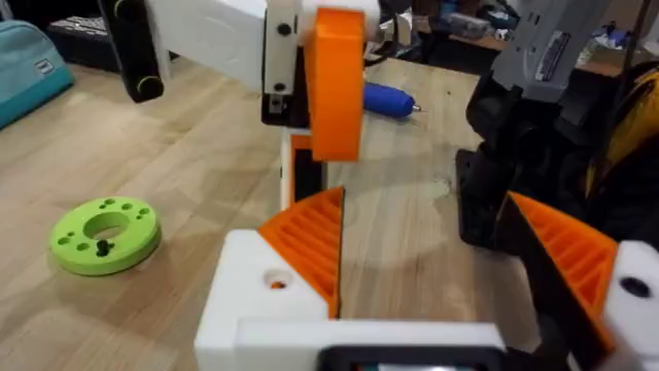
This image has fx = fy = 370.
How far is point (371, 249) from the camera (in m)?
0.395
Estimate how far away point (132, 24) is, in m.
0.260
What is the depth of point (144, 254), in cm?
34.4
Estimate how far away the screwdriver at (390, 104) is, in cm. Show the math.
Real span ≈ 4.5 cm
Opposite edges: (387, 116), (394, 89)
Span in pixels = sqrt((394 - 387)^2 + (116 - 89)^2) = 28 px
Distance = focal length * real span / span in pixels = 370 * 4.5 / 28 = 59.5 cm
